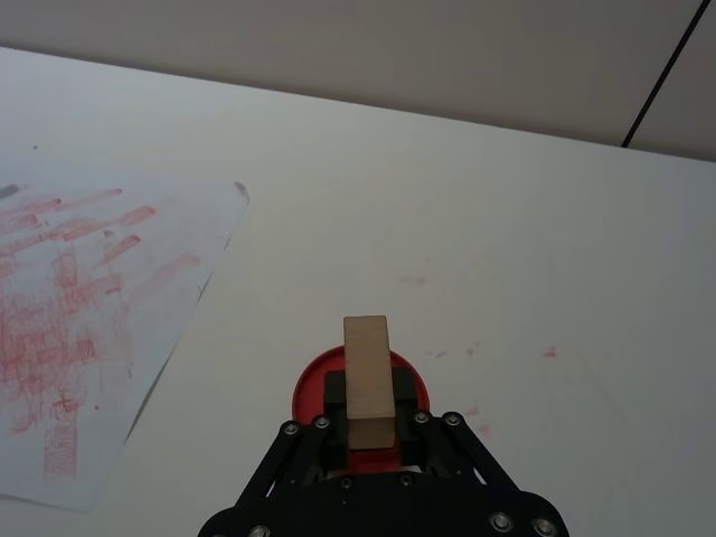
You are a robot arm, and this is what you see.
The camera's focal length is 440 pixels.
Work out how far the white table seen at (x=503, y=247) is from the paper seen at (x=102, y=281).
About 250 mm
Along the viewing direction, how far away is the paper seen at (x=102, y=281)?
About 263 mm
Tell me how far into the scene the white table seen at (x=503, y=247) sits, measured from the camera.
About 284 mm
How far away does pixel (x=420, y=54) sit from the point where this was shot?
About 345 mm
Does pixel (x=375, y=322) lie farther from the camera than pixel (x=472, y=402)?
No
Would you say the stamp seen at (x=368, y=382) is behind pixel (x=515, y=333), depth-wise, from the camera's view?
No
Is it pixel (x=166, y=28) or pixel (x=143, y=435) that's farther from the camera?
Pixel (x=166, y=28)
